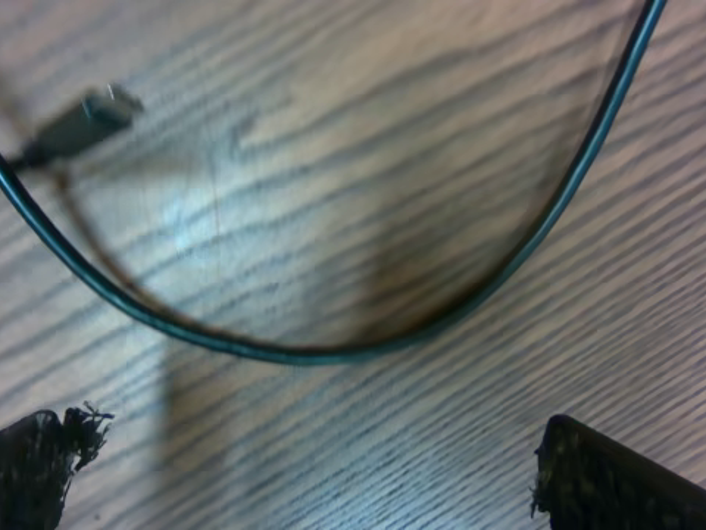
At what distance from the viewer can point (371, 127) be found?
0.468ft

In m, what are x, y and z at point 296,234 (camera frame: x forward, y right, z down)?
(0.141, -0.017, -0.009)

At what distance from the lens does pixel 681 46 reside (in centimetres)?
15.1

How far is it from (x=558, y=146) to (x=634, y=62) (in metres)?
0.033

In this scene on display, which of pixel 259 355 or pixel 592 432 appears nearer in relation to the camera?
pixel 592 432

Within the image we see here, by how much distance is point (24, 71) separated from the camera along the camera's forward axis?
132 millimetres

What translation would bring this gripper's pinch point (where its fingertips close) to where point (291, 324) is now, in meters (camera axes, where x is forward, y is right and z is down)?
(0.047, -0.010, -0.017)

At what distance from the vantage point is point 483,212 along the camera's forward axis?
0.482ft

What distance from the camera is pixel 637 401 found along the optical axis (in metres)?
0.153

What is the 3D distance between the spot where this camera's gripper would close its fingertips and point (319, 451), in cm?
5.4

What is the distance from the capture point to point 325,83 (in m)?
0.141

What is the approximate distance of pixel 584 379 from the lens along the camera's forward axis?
5.97 inches

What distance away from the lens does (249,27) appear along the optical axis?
138 millimetres

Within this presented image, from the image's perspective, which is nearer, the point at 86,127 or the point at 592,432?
the point at 592,432

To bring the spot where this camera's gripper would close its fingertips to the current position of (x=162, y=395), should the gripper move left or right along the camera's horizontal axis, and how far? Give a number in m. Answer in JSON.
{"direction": "left", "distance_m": 0.048}

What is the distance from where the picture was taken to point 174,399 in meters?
0.139

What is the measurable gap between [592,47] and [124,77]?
14.0cm

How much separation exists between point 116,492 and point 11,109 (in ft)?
0.390

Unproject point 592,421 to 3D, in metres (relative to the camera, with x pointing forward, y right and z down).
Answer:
(0.152, 0.073, 0.048)

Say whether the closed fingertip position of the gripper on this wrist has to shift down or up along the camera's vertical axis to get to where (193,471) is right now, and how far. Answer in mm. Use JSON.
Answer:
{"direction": "down", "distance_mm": 28}

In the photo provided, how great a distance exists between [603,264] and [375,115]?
82 millimetres

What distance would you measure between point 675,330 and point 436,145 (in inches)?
3.65

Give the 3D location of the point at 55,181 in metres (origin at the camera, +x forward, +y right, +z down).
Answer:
(0.134, -0.089, -0.025)

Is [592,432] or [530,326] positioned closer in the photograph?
[592,432]

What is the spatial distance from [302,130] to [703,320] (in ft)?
0.443
